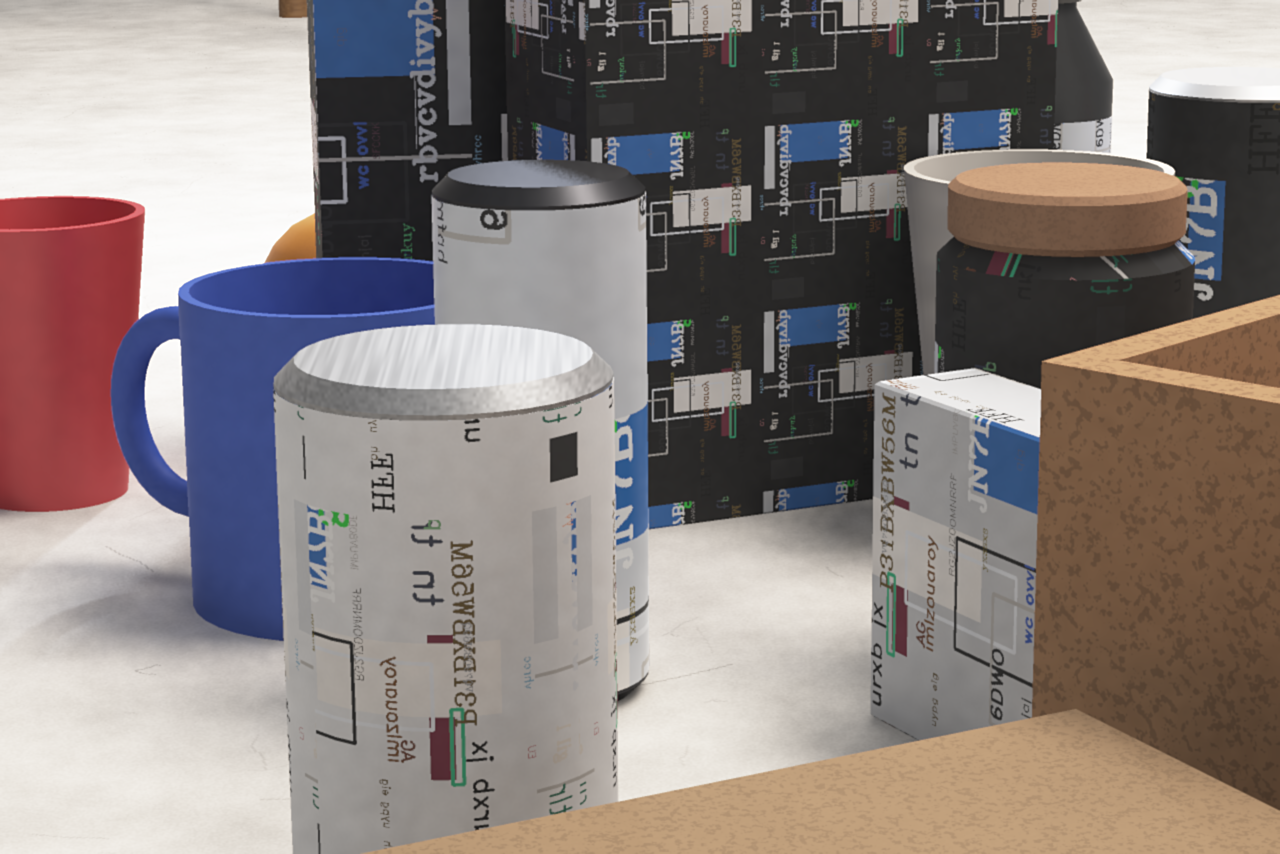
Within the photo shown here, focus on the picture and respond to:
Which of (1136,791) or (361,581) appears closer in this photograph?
(1136,791)

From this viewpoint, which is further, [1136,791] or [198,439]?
[198,439]

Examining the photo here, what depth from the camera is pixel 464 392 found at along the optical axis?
0.50m

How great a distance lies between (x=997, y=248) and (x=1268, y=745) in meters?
0.20

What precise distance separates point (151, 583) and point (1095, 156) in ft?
1.05

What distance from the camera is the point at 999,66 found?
34.09 inches

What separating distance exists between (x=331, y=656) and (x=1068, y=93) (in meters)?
0.65

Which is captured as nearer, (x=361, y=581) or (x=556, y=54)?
(x=361, y=581)

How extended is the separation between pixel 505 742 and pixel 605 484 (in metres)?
0.05

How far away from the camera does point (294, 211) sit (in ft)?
4.72

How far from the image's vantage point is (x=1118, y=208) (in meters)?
0.67

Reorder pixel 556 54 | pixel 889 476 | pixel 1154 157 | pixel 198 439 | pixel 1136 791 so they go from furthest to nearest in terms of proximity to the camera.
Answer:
pixel 1154 157 → pixel 556 54 → pixel 198 439 → pixel 889 476 → pixel 1136 791

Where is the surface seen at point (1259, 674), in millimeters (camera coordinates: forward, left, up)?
(510, -115, -46)

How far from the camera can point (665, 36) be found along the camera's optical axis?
2.674 feet

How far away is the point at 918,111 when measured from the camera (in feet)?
2.81

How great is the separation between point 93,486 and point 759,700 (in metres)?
0.28

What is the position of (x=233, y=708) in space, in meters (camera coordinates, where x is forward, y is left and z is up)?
(0.695, 0.103, -0.072)

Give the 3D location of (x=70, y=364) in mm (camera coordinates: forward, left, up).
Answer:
(861, 179, 20)

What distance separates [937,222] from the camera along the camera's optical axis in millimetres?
812

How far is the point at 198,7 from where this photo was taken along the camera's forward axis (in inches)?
101.36

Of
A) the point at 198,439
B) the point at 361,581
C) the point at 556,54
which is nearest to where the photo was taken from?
the point at 361,581

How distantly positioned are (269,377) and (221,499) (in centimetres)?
4.1

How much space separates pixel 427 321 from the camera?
0.73 m
